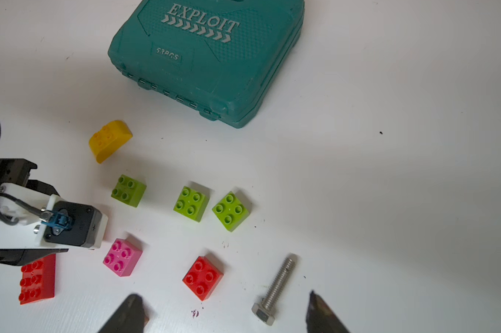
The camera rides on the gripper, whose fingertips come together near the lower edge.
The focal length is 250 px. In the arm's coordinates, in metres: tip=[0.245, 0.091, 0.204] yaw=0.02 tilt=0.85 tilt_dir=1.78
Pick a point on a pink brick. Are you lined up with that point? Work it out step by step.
Pink brick: pixel (123, 255)
Going straight down, the gripper lands at: (262, 288)
Error right in the picture ≈ -0.164 m
Error up in the picture ≈ 0.031 m
Picture right, in the arm's axes = (cos(yaw), sin(yaw)) = (cos(0.02), sin(0.02)) = (1.000, 0.020)
Picture up, in the arm's axes = (-sin(yaw), cos(yaw)) = (-0.020, 1.000)
Move = error right · picture right + error up · picture up = -0.164 · (1.000, 0.020) + 0.031 · (-0.020, 1.000) = (-0.165, 0.028) m
Goal = tip + move = (0.245, 0.091) + (-0.165, 0.028) = (0.080, 0.119) m
Distance to move = √((-0.165)² + 0.028²) = 0.167 m
Lined up (within 0.02 m)? 0.167 ≥ 0.02, so no
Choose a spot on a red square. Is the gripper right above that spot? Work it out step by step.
Red square: pixel (202, 278)
Going straight down, the gripper lands at: (262, 288)
Error right in the picture ≈ -0.065 m
Error up in the picture ≈ 0.008 m
Picture right, in the arm's axes = (cos(yaw), sin(yaw)) = (cos(0.02), sin(0.02)) = (1.000, 0.020)
Picture up, in the arm's axes = (-sin(yaw), cos(yaw)) = (-0.020, 1.000)
Move = error right · picture right + error up · picture up = -0.065 · (1.000, 0.020) + 0.008 · (-0.020, 1.000) = (-0.065, 0.007) m
Goal = tip + move = (0.245, 0.091) + (-0.065, 0.007) = (0.180, 0.098) m
Distance to move = √((-0.065)² + 0.007²) = 0.065 m
Lined up (within 0.02 m)? 0.065 ≥ 0.02, so no
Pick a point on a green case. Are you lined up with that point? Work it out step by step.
Green case: pixel (202, 44)
Going straight down, the gripper lands at: (262, 288)
Error right in the picture ≈ -0.063 m
Error up in the picture ≈ 0.282 m
Picture right, in the arm's axes = (cos(yaw), sin(yaw)) = (cos(0.02), sin(0.02)) = (1.000, 0.020)
Picture up, in the arm's axes = (-sin(yaw), cos(yaw)) = (-0.020, 1.000)
Move = error right · picture right + error up · picture up = -0.063 · (1.000, 0.020) + 0.282 · (-0.020, 1.000) = (-0.069, 0.281) m
Goal = tip + move = (0.245, 0.091) + (-0.069, 0.281) = (0.176, 0.372) m
Distance to move = √((-0.069)² + 0.281²) = 0.289 m
Lined up (within 0.02 m)? 0.289 ≥ 0.02, so no
